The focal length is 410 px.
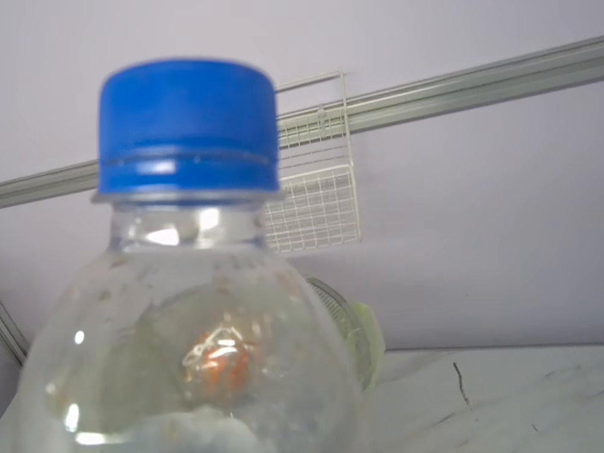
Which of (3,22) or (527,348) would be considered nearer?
(3,22)

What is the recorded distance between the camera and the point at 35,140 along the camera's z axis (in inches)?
21.88

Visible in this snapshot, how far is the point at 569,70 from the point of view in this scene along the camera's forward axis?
1.714 feet

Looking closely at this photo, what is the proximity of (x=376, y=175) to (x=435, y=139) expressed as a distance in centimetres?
7.6

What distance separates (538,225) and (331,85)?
1.061ft

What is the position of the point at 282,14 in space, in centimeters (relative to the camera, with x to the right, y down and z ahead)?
(-2.8, -22.5, 48.9)

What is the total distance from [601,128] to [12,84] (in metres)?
0.741

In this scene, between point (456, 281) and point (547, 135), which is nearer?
point (547, 135)

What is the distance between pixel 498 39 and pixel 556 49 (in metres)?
0.055

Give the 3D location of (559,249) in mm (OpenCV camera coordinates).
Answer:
(322, 31, 653)

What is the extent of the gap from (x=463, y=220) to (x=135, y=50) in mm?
485

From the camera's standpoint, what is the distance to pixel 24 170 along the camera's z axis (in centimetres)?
58.0

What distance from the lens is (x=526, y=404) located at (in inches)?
25.01

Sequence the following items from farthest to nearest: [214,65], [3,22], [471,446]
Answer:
[471,446] → [3,22] → [214,65]

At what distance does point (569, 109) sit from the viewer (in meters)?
0.561

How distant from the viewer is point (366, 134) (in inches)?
22.36

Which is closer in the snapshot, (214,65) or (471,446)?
(214,65)

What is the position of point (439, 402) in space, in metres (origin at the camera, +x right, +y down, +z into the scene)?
(0.184, 0.236, 0.645)

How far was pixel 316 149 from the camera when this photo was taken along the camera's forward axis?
568mm

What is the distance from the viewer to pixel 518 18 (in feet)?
1.662

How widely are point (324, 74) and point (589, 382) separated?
0.518 metres

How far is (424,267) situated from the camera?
0.672 meters

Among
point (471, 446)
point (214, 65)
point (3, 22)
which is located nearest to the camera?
point (214, 65)
